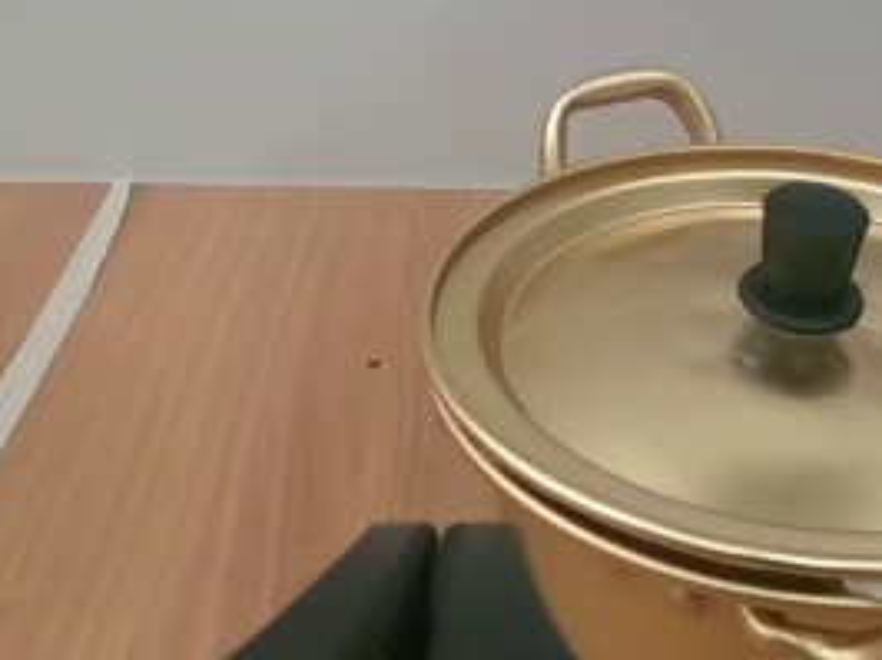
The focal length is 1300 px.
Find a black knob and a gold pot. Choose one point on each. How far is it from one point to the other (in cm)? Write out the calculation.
Black knob: pixel (804, 293), depth ≈ 27.8 cm
Gold pot: pixel (827, 419), depth ≈ 25.8 cm
Gap across the image ≈ 2.4 cm
Depth gap = 27.8 − 25.8 = 2.0 cm
Total distance = √(gap across the image² + depth gap²) = √(2.4² + 2.0²) = 3.1 cm
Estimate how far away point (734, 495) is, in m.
0.241
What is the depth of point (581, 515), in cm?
24.0
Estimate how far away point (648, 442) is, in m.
0.255
